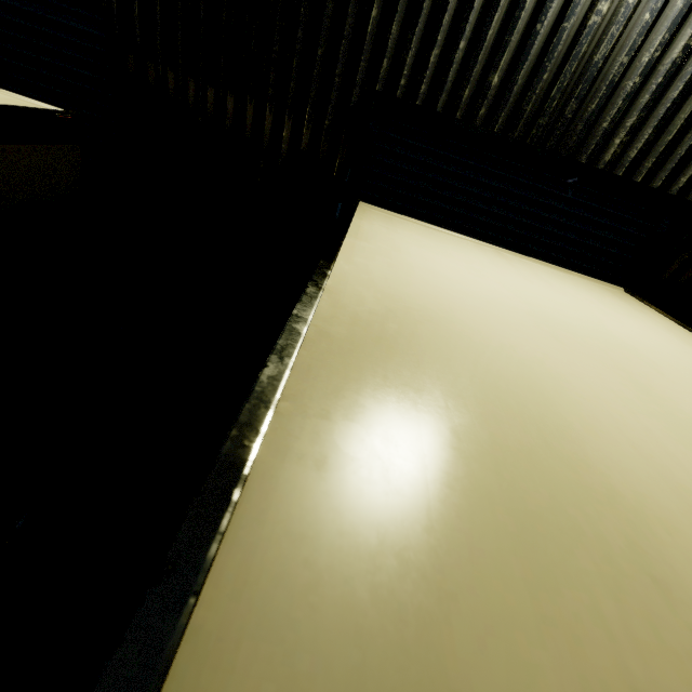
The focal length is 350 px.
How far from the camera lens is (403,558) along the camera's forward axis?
0.51 metres

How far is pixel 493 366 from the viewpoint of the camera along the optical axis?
3.73 feet

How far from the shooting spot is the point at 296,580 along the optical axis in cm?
45

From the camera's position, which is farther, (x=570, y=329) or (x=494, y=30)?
(x=494, y=30)

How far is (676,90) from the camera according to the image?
251 cm

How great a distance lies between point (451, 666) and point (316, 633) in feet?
0.56

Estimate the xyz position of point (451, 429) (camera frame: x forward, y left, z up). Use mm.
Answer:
(798, -243, -193)

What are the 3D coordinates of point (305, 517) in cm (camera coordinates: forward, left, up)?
(52, 6, -26)

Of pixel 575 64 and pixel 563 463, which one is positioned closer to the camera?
pixel 563 463

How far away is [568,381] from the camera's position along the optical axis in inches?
47.5

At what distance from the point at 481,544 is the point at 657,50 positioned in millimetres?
3580

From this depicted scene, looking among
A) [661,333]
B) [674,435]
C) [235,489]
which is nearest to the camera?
[235,489]

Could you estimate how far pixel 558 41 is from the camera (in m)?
2.44

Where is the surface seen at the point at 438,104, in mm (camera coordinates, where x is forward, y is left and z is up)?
(2723, -727, 1902)

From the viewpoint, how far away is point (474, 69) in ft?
8.46

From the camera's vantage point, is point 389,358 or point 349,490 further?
point 389,358

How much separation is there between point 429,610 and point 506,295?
5.79 ft

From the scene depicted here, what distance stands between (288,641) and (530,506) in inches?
19.9

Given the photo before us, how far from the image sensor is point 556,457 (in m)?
0.82

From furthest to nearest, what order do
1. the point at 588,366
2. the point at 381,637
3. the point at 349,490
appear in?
the point at 588,366, the point at 349,490, the point at 381,637

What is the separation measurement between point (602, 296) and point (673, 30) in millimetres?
1798

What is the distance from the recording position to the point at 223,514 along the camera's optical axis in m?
0.47

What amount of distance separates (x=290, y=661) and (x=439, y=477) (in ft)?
1.26
